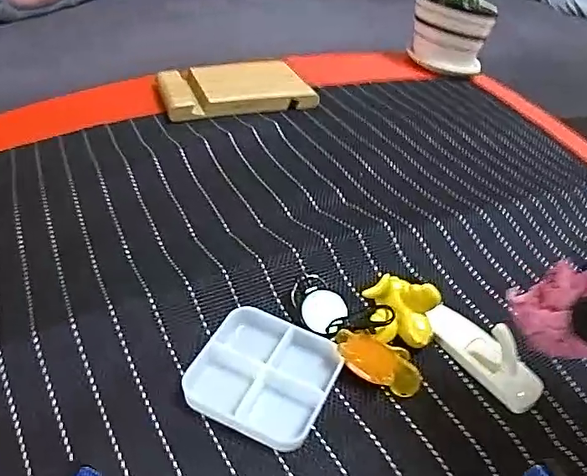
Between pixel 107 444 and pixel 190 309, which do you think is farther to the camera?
pixel 190 309

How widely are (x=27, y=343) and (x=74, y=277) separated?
0.05m

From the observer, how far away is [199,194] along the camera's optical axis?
32.7 centimetres

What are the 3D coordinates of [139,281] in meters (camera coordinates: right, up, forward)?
(-0.080, -0.021, 0.259)

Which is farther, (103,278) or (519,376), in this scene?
(103,278)

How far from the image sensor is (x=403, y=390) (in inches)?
8.81

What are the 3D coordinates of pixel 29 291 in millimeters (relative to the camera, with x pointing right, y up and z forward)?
(-143, -24, 252)

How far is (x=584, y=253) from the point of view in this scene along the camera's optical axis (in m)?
0.33

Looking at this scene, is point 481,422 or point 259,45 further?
point 259,45

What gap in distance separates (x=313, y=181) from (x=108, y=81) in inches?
14.49

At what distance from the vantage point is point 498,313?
0.27 m

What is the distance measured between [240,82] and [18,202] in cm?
21.5

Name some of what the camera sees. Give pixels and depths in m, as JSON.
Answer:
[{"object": "black striped mat", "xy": [224, 231], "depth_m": 0.301}, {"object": "white hook", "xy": [488, 352], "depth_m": 0.236}, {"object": "pink paper ball", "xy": [547, 310], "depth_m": 0.173}, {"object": "white compartment tray", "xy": [262, 377], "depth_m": 0.214}]

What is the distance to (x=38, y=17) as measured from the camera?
787mm

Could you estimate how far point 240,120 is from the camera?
0.41m

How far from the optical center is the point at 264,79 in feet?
1.46

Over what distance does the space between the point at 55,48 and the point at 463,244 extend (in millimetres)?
619

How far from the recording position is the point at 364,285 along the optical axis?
0.27 metres
